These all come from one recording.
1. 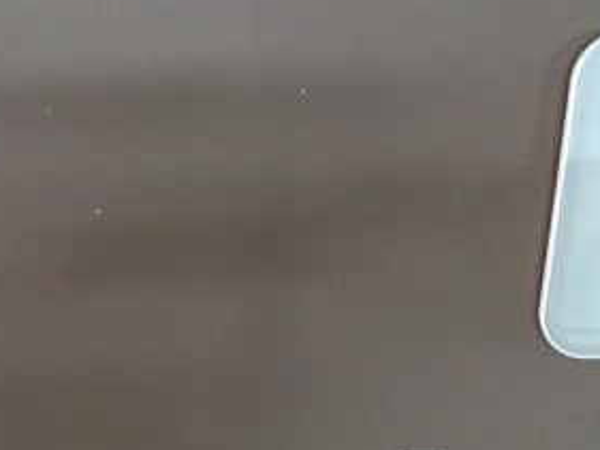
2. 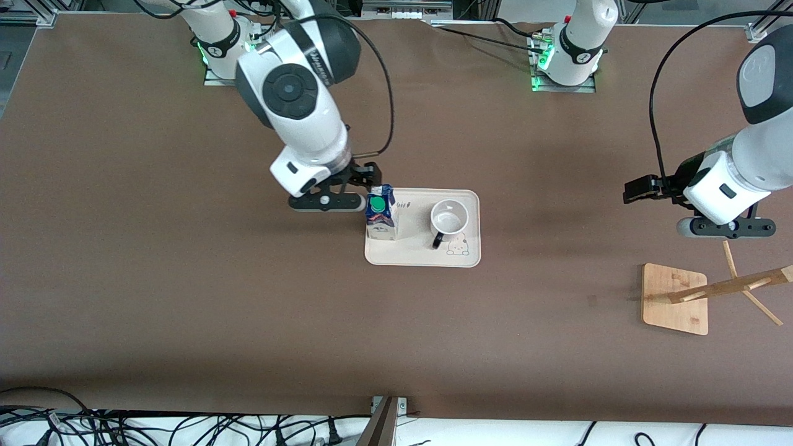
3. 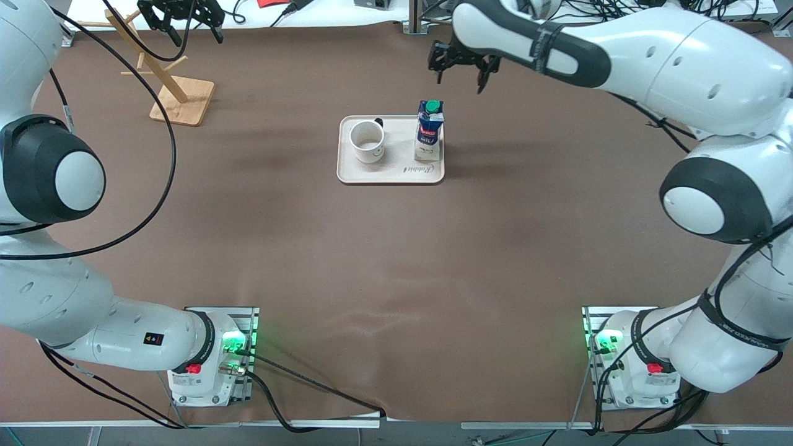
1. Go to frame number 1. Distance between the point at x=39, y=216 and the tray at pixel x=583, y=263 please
13.8 in.
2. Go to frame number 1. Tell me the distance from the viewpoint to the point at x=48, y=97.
18.7 in.
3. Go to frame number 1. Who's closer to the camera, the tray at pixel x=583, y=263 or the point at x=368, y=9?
The point at x=368, y=9.
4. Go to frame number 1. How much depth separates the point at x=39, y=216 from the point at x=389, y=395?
3.0 in.
